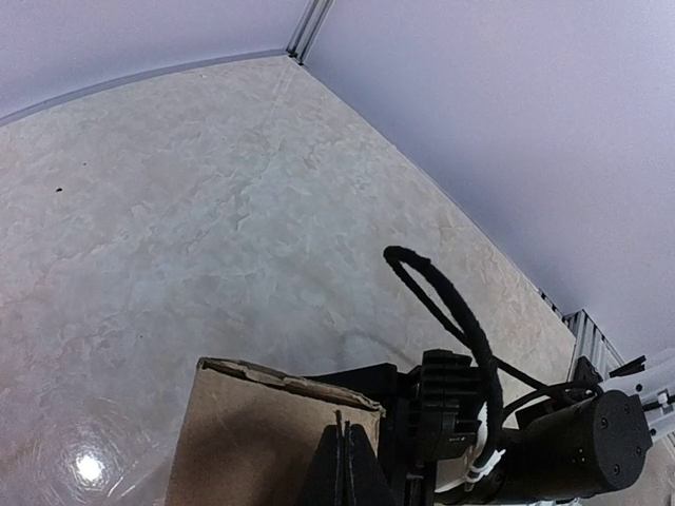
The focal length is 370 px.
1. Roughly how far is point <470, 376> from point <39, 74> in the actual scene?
about 0.518 m
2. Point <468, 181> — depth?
about 0.607 m
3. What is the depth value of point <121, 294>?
about 0.267 m
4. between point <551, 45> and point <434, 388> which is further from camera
point <551, 45>
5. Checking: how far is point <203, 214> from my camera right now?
about 0.346 m
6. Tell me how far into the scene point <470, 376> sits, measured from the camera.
about 0.126 m
